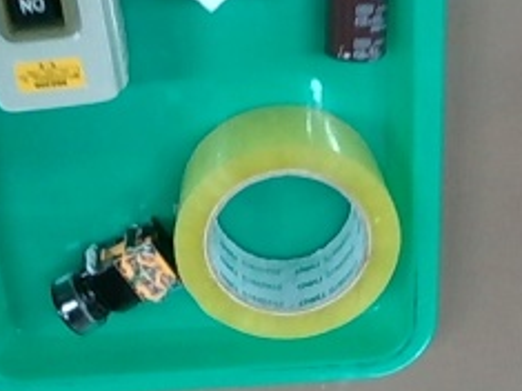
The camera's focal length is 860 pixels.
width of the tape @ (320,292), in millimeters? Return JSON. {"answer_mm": 108}
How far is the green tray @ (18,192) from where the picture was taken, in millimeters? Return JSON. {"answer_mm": 461}
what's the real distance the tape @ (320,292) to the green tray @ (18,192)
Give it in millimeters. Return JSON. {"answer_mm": 169}
